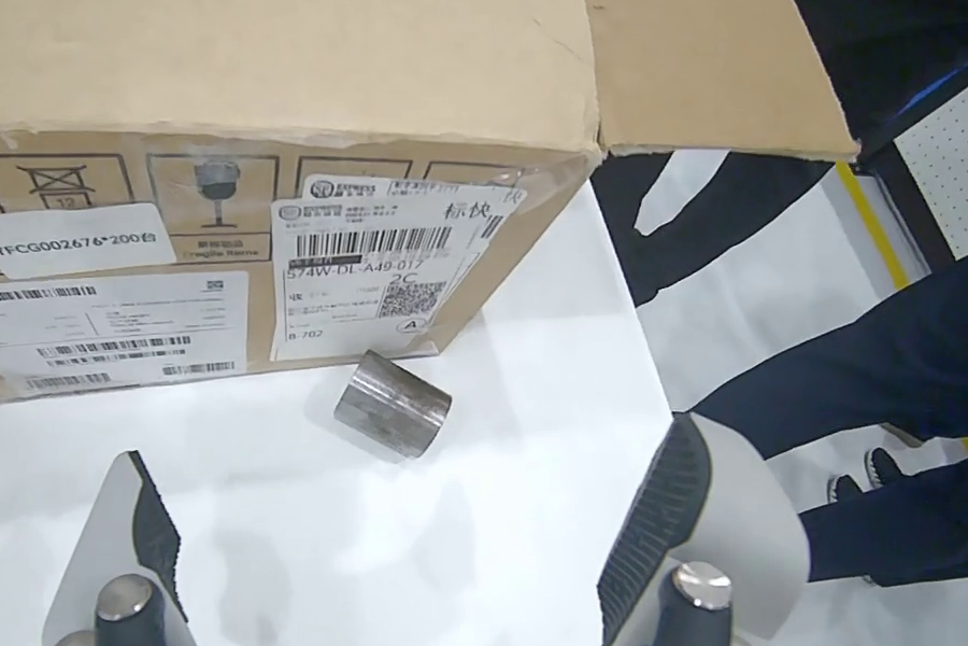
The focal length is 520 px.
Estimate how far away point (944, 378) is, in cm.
59.2
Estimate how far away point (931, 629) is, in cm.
116.3
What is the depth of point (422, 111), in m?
0.14
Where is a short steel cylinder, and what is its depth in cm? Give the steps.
Location: (394, 418)
Endpoints: (350, 382), (438, 432)
Size in pixels = √((438 - 350)² + (432 - 382)²) = 101 px
Real size ≈ 4.8 cm
Depth = focal length · real size / size in pixels = 520 · 4.8 / 101 = 24.7 cm
